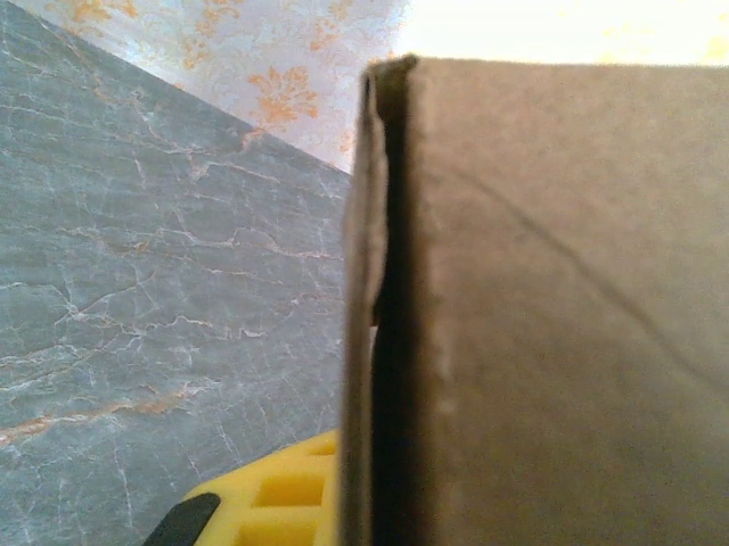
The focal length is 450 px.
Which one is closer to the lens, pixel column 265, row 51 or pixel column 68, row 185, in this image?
pixel column 68, row 185
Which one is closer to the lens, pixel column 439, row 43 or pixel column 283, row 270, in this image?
pixel column 283, row 270
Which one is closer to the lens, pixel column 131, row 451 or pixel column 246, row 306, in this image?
pixel column 131, row 451
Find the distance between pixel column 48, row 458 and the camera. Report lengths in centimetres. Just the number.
16.3
